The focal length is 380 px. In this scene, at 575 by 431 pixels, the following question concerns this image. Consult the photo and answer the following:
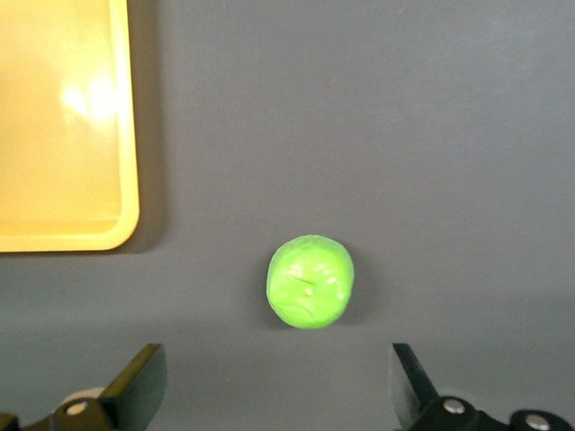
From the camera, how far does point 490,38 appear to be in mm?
323

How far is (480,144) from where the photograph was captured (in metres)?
0.330

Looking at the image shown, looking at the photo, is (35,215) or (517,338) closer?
(517,338)

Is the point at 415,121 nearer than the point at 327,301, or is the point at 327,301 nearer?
the point at 327,301

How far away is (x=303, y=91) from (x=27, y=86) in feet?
0.833

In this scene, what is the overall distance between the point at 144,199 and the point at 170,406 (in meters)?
0.203

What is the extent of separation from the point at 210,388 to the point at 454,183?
297 mm

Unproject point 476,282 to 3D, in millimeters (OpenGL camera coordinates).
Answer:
(171, -61, -339)

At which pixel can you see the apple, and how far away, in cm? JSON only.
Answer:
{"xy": [309, 280], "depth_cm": 27.6}

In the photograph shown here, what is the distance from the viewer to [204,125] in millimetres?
346

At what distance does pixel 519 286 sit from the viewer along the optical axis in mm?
336

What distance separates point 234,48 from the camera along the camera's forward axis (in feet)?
1.113

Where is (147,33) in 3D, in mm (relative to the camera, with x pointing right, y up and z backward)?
(-125, 162, -344)

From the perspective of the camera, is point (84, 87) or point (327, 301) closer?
point (327, 301)

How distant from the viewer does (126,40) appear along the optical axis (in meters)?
0.318

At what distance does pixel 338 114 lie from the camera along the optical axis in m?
0.337

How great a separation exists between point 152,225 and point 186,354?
0.417ft

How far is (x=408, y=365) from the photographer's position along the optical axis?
4.97 inches
